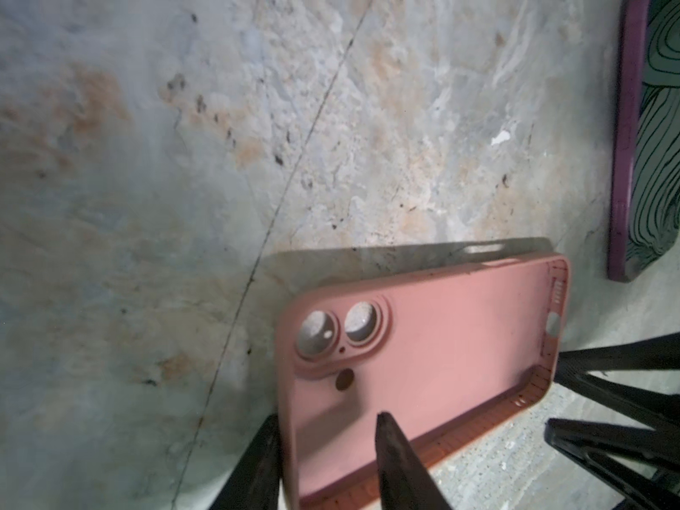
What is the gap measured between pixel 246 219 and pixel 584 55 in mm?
168

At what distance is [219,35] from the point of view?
7.0cm

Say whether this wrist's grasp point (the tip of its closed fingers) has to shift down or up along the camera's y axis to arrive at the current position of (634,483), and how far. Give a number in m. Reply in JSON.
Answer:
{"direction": "down", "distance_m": 0.036}

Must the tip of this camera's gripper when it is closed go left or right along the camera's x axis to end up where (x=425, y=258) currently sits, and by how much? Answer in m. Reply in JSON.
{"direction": "right", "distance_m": 0.038}

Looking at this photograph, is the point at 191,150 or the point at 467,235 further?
the point at 467,235

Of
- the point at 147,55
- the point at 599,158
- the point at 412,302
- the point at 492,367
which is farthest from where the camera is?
the point at 599,158

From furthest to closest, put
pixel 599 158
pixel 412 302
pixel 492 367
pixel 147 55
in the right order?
pixel 599 158
pixel 492 367
pixel 412 302
pixel 147 55

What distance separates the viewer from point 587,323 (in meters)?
0.187

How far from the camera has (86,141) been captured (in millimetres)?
61

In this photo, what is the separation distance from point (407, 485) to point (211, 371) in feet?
0.190

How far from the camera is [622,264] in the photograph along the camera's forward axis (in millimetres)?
179

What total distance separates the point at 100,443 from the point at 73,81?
0.082 metres

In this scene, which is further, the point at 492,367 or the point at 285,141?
the point at 492,367

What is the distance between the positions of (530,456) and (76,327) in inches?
9.37

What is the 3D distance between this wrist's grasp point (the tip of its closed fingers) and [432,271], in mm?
65

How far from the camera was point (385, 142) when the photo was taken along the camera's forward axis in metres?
0.097

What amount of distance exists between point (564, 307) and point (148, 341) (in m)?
0.184

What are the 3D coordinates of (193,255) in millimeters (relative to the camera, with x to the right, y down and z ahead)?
(-39, 0, 74)

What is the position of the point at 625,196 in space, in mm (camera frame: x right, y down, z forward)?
(157, -30, 167)

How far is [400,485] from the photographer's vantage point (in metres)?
0.064

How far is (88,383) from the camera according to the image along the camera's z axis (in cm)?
6.7

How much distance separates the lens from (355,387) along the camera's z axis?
3.92 inches

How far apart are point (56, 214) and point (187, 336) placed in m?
0.039

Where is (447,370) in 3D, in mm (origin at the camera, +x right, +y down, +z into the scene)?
(45, 46, 122)

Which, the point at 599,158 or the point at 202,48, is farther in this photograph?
the point at 599,158

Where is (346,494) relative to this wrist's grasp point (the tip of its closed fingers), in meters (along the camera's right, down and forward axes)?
(0.008, 0.029, 0.010)

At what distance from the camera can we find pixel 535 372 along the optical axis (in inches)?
6.25
